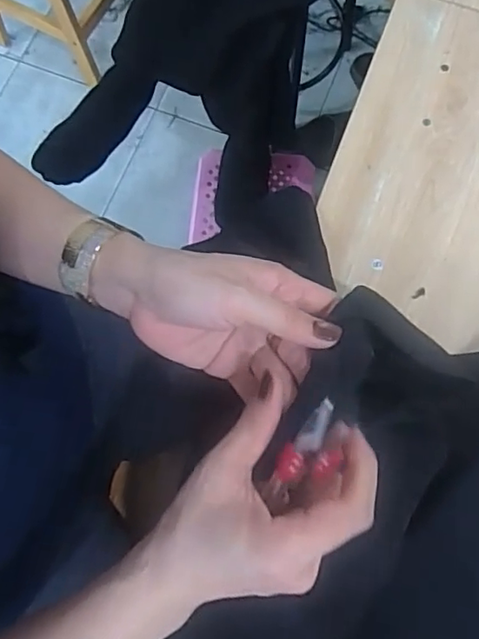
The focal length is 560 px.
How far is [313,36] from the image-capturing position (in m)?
1.37

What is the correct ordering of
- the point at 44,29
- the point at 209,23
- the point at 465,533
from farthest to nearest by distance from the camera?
the point at 44,29
the point at 209,23
the point at 465,533

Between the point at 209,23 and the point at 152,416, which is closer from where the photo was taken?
the point at 152,416

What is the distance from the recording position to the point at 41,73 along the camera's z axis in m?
1.36

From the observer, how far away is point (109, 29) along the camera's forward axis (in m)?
1.39

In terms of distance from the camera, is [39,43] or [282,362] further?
[39,43]

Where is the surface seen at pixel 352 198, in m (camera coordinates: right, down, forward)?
(0.107, -0.115, 0.515)

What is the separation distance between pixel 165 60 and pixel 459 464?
0.62m

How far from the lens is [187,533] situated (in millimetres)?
297

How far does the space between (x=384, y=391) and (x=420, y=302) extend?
0.13 m

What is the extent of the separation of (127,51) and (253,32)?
0.687 feet

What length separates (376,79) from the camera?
1.726ft

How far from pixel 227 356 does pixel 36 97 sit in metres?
1.29

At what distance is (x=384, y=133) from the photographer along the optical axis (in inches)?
20.62

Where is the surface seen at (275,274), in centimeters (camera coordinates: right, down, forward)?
(2.0, -2.7, 31.6)

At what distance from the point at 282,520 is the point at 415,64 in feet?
1.50

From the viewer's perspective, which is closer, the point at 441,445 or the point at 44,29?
the point at 441,445

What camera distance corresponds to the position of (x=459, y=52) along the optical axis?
53.5cm

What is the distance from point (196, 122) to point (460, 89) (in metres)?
0.91

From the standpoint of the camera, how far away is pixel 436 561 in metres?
0.38

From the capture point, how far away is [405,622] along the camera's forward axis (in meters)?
0.38

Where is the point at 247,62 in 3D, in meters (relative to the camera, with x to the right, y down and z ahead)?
(0.010, -0.332, 0.677)

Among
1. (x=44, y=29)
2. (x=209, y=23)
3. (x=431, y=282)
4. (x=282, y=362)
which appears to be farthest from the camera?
(x=44, y=29)
